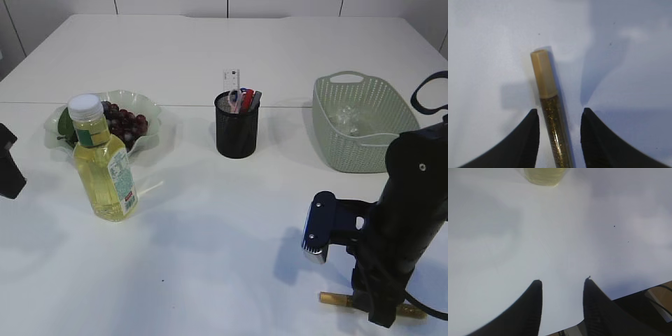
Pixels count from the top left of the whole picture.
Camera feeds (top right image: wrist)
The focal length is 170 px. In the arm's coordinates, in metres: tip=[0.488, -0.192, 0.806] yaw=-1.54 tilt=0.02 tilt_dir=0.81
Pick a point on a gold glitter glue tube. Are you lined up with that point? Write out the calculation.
Gold glitter glue tube: pixel (551, 116)
Going straight down, the gripper lands at: (559, 110)
Gap right in the picture ≈ -0.005 m
Gap up in the picture ≈ -0.004 m
Picture right, in the arm's axes = (cos(yaw), sin(yaw)) = (cos(-1.54), sin(-1.54)) = (0.031, -1.000)
Picture up, in the arm's axes = (-sin(yaw), cos(yaw)) = (1.000, 0.031)
Move = gap right · picture right + gap up · picture up = -0.005 · (0.031, -1.000) + (-0.004) · (1.000, 0.031) = (-0.004, 0.005) m
Goal = tip + move = (0.488, -0.192) + (-0.004, 0.005) = (0.484, -0.187) m
Length of the move = √((-0.004)² + 0.005²) = 0.006 m
Lined up (within 0.02 m)? 0.006 < 0.02, so yes
